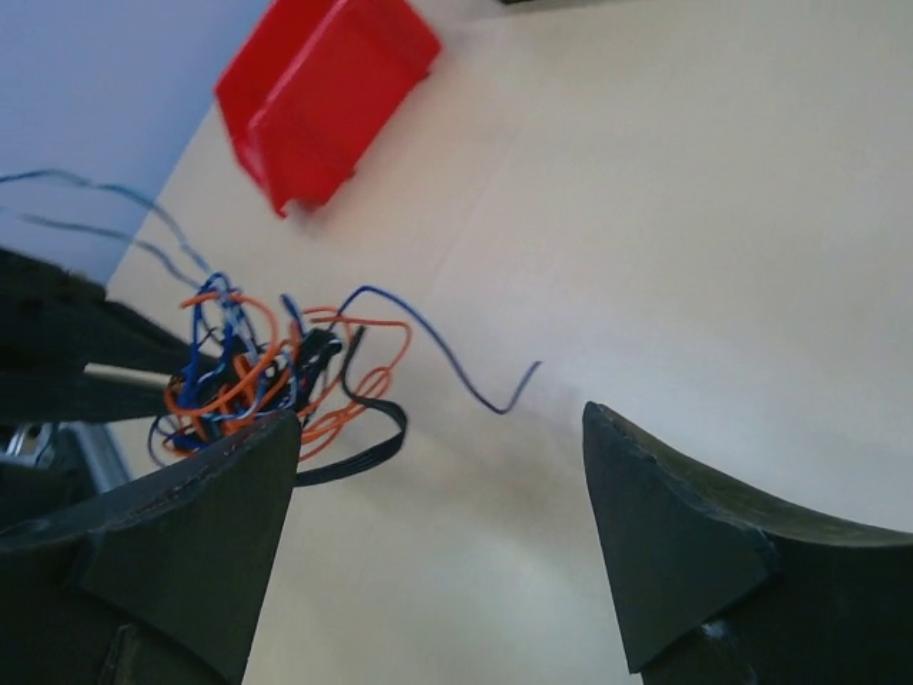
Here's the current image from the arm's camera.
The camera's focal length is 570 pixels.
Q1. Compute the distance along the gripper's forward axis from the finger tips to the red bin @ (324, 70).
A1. Something like 29.1 cm.

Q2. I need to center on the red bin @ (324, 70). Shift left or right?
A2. Left.

